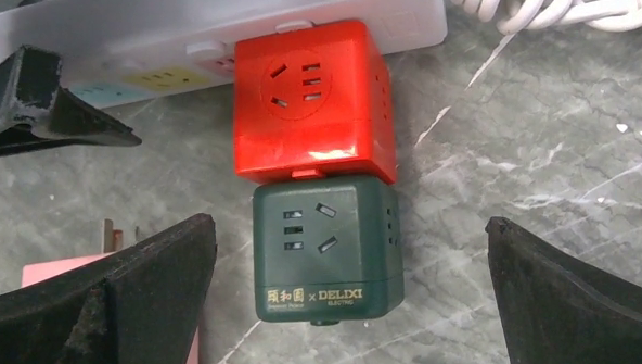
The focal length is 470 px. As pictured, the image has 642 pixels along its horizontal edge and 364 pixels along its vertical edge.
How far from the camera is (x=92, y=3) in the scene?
20.8cm

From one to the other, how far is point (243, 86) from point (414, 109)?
91mm

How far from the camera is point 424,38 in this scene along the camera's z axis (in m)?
0.21

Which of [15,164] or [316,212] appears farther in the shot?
[15,164]

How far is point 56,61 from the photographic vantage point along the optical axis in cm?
14.4

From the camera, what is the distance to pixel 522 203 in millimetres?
221

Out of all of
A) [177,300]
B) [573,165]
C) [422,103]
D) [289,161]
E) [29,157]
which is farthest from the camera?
[29,157]

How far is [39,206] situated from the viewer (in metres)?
0.31

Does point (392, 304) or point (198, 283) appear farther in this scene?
point (392, 304)

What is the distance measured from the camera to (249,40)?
198mm

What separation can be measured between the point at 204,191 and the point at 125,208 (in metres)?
0.05

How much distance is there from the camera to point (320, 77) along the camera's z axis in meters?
0.19

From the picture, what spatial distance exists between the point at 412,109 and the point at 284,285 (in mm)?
111

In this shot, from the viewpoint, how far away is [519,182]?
0.22 m

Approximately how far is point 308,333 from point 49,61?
0.572 feet

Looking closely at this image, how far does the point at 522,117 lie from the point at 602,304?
0.541ft

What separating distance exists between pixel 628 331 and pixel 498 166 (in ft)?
0.55

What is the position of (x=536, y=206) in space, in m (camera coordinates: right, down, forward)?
(0.104, 0.012, 0.219)

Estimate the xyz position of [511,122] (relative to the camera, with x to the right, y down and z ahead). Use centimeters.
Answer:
(9.4, -3.0, 22.4)

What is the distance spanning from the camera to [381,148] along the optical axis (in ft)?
0.65

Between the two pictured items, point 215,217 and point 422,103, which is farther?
point 215,217

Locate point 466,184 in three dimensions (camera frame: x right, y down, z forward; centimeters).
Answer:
(7.3, 0.1, 23.0)

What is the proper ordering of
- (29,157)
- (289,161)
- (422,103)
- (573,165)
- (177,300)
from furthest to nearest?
(29,157) > (422,103) > (573,165) > (289,161) > (177,300)
